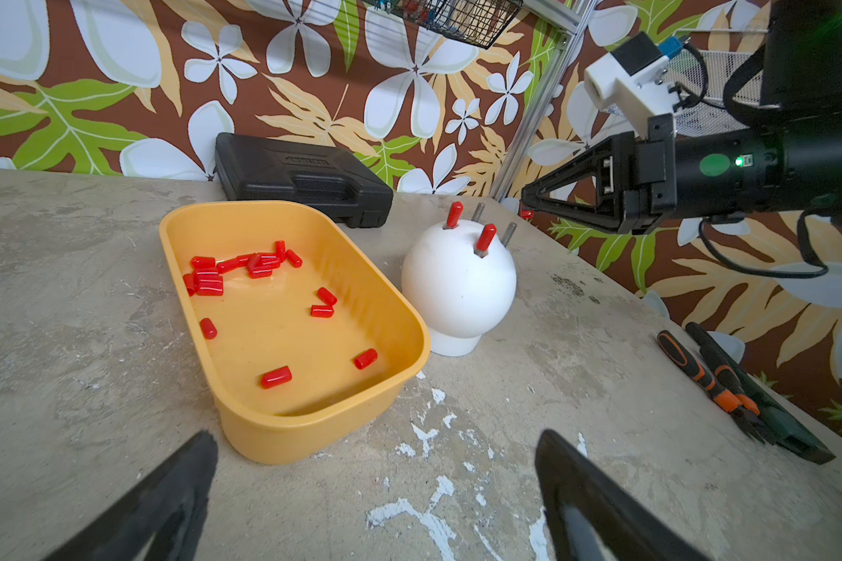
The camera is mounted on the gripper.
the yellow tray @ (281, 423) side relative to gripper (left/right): left
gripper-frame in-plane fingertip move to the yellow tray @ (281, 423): 5 centimeters to the left, 6 centimeters down
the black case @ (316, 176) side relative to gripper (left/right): left
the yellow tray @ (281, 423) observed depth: 17 centimeters
